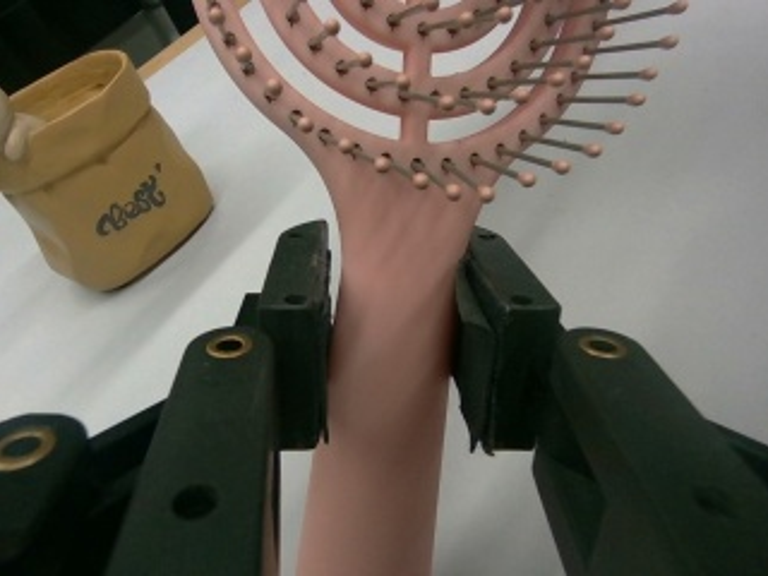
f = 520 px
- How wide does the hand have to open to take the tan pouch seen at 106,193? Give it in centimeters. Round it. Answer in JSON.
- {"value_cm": 7}
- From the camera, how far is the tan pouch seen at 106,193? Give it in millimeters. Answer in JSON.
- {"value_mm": 215}
